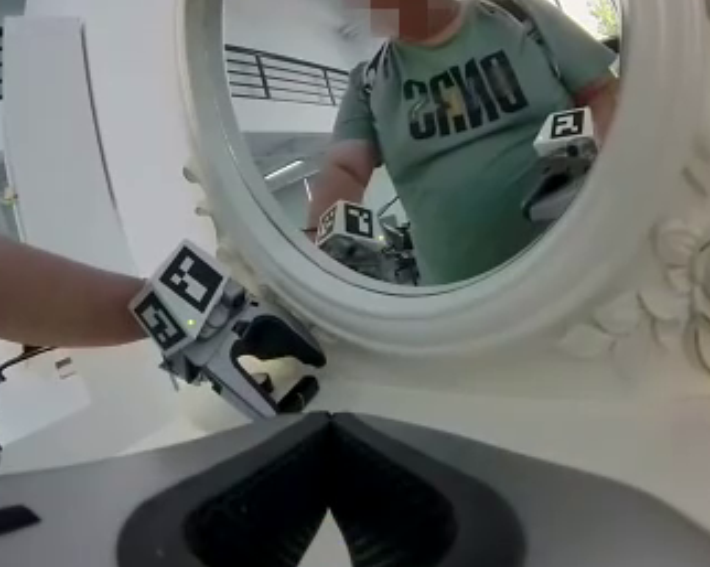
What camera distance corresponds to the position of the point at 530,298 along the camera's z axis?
231mm

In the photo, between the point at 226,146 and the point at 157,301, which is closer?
the point at 157,301

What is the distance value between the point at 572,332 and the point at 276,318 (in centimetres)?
28.9

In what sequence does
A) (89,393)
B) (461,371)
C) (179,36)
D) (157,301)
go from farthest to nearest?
(89,393), (179,36), (461,371), (157,301)

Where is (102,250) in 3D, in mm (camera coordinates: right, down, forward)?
(-714, -84, 792)

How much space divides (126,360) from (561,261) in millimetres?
1034

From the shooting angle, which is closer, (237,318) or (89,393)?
(237,318)

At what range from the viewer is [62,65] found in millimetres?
657

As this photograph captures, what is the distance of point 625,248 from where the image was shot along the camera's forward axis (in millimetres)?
184

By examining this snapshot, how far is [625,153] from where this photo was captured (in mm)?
164

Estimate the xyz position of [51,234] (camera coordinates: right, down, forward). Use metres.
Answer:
(-0.807, -0.117, 0.681)

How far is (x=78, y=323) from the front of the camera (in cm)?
26.9

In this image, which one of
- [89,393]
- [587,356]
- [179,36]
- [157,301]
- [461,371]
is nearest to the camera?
[587,356]

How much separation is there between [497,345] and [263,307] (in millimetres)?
246

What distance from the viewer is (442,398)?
0.320 metres

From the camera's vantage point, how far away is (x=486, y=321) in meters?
0.256

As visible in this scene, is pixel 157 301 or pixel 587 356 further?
pixel 157 301

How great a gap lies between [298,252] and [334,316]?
9.9cm

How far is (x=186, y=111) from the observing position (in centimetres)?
38.7

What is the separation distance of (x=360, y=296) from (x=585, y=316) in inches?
8.02

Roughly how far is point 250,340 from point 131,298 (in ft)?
0.456

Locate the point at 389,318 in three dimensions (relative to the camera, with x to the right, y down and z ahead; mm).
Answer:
(32, 33, 312)

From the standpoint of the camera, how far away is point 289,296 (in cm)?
38.8
